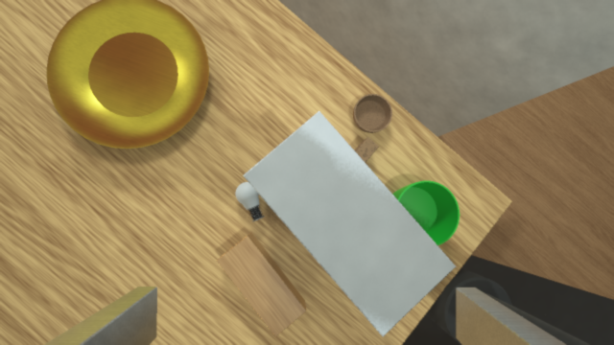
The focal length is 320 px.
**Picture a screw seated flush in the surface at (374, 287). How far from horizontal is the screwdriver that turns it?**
90°

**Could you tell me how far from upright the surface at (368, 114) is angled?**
90°

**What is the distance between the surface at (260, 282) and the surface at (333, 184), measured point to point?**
206 millimetres

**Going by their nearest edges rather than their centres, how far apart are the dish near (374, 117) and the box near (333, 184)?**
74 millimetres

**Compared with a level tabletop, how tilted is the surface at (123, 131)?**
14°

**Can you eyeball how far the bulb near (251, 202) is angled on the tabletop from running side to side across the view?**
66°

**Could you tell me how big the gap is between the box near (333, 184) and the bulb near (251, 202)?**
8 millimetres

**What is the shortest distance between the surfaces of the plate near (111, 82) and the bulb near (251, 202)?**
101 millimetres

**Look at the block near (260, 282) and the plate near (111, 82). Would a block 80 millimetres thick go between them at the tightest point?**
Yes

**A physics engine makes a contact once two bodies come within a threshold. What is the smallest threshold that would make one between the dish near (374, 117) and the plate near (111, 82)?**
189 millimetres

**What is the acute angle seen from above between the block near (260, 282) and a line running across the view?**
52°

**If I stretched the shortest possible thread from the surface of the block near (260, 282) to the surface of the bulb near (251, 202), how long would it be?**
14 millimetres

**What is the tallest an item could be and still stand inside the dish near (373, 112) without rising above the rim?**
17 millimetres

